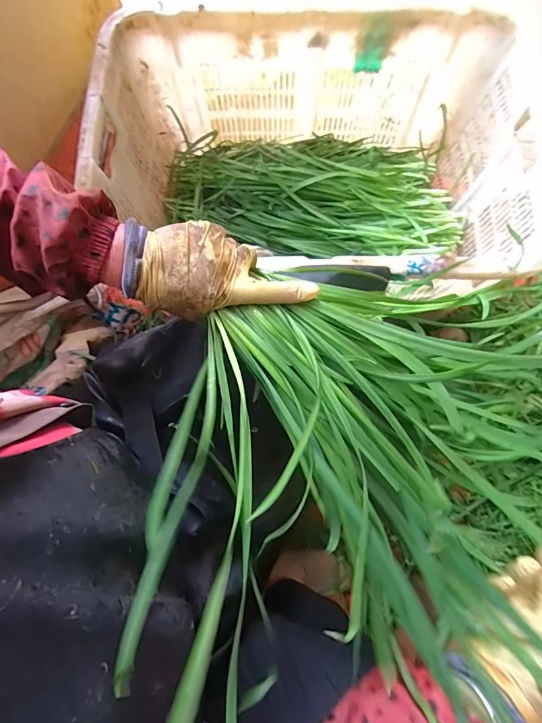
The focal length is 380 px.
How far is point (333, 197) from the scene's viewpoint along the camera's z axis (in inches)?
29.64

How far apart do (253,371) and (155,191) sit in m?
0.568

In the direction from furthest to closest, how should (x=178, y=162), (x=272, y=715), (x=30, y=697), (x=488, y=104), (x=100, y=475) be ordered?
(x=178, y=162) → (x=488, y=104) → (x=272, y=715) → (x=100, y=475) → (x=30, y=697)

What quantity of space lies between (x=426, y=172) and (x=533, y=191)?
25.0 cm

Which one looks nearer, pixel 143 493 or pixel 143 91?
pixel 143 493

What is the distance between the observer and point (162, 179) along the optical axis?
799 mm

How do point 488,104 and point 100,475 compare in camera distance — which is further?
point 488,104

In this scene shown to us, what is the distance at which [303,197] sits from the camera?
0.759 m

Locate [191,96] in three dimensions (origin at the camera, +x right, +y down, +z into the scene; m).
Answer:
(-0.152, -0.504, 0.722)

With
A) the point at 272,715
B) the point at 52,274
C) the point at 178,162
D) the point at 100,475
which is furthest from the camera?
the point at 178,162

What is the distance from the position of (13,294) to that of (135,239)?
0.567m

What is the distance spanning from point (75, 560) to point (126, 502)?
5.7cm

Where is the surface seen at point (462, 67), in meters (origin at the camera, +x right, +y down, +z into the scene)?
(0.326, -0.502, 0.647)

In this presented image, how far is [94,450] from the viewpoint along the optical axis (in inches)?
10.88

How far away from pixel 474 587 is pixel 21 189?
0.482 m

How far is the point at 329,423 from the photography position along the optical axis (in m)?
0.342

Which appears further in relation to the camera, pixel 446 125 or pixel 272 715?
pixel 446 125

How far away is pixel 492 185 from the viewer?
654 mm

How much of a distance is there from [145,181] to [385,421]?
63.4 cm

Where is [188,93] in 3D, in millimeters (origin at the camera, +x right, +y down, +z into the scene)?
(-156, -505, 716)

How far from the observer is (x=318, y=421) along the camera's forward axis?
1.162 ft

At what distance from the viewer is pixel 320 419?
0.354 meters

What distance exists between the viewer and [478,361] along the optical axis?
0.323 m
